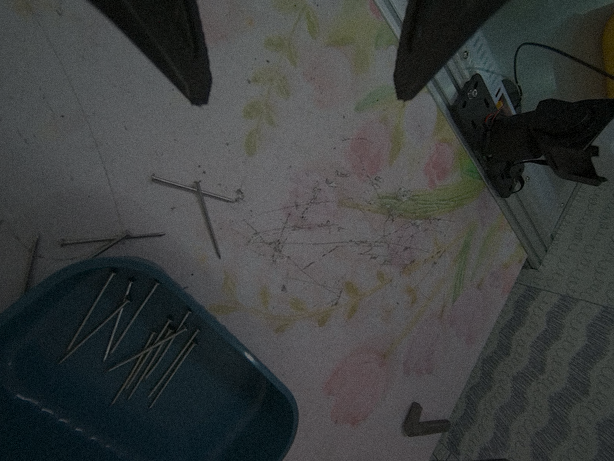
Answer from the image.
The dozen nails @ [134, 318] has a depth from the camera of 9.1 inches.
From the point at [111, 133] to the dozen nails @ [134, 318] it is 5.9 inches.
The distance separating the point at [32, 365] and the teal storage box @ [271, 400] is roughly 8.3 inches.
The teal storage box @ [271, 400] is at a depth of 11.1 inches.
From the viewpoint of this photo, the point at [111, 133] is 8.5 inches away.
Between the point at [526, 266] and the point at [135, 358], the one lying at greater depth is the point at [526, 266].
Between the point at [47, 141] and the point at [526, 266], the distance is 31.0 inches.
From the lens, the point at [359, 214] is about 13.1 inches away.
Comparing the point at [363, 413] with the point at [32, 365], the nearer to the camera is the point at [32, 365].
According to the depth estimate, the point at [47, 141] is 7.8 inches from the camera.
